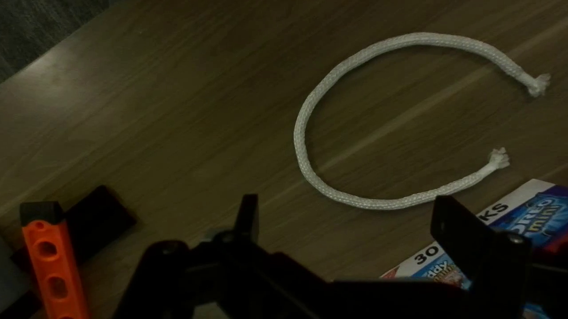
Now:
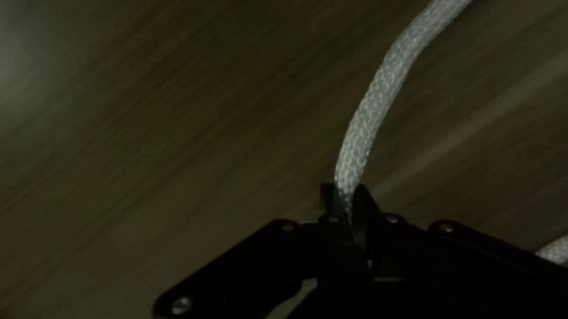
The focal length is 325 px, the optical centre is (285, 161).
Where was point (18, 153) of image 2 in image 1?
[160, 128]
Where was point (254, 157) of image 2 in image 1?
[267, 140]
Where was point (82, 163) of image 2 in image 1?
[187, 136]
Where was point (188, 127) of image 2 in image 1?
[237, 123]
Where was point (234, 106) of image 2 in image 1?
[260, 115]
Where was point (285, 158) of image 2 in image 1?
[282, 142]
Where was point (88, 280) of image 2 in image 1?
[179, 195]
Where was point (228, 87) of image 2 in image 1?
[258, 106]
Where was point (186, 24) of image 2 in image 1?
[242, 77]
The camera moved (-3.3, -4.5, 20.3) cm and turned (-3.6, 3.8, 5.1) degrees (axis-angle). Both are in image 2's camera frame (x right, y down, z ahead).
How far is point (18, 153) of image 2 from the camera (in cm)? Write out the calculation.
In image 1: (160, 128)
Lens distortion: small
Corrected for the turn = (160, 128) rotated by (3.6, -3.8, -5.1) degrees = (130, 119)
Disparity in x = 130 - 18 = 112 px
Pixels from centre = 130 - 285 = -155 px
Depth = (focal length * move right - pixels from centre * move ahead) / disparity = (325 * (-3.3) - (-155) * 20.3) / 112 = (-1072.5 - (-3146.5)) / 112 = 2074 / 112 = 18.5 cm
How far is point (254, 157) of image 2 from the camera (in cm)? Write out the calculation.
In image 1: (267, 140)
Lens distortion: small
Corrected for the turn = (267, 140) rotated by (3.6, -3.8, -5.1) degrees = (242, 122)
Disparity in y = 122 - 157 = -35 px
Pixels from centre = 122 - 161 = -39 px
Depth = (focal length * move down - pixels from centre * move ahead) / disparity = (325 * (-4.5) - (-39) * 20.3) / (-35) = (-1462.5 - (-791.7)) / (-35) = -670.8 / (-35) = 19.2 cm
